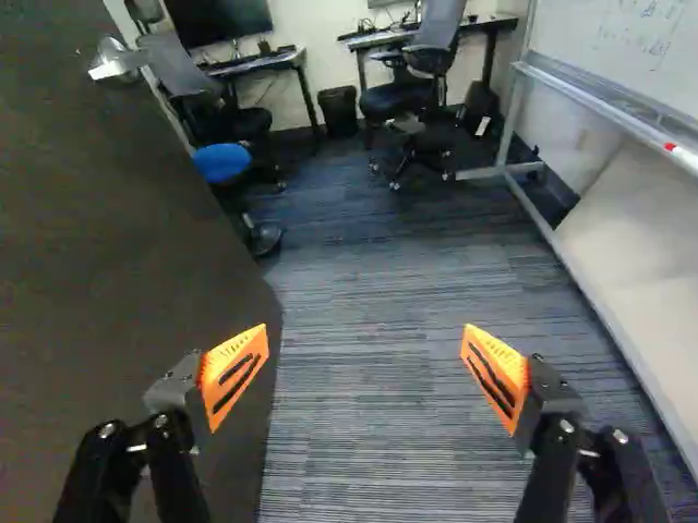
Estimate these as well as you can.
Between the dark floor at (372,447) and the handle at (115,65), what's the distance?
1.162 m

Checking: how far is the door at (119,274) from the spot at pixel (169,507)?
0.525 m

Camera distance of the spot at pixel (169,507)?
0.076 m

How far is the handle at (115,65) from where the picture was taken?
0.486 m

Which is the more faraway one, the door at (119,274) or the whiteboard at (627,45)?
the whiteboard

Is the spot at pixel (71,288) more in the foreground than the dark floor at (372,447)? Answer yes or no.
yes

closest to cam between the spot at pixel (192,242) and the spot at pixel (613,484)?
the spot at pixel (613,484)

